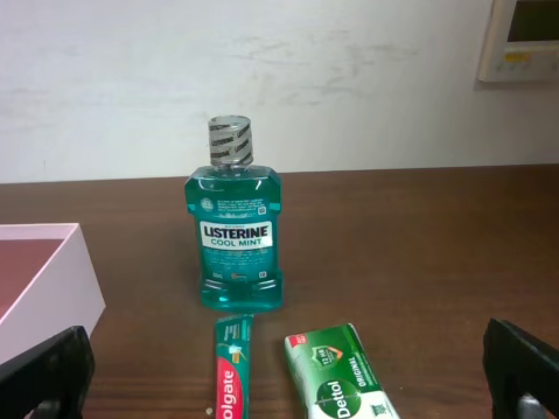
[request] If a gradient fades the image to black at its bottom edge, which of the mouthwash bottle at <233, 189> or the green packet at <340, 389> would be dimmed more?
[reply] The green packet.
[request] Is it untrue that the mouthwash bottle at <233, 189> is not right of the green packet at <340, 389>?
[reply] No.
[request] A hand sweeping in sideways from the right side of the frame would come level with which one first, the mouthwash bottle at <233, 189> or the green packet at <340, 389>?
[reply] The green packet.
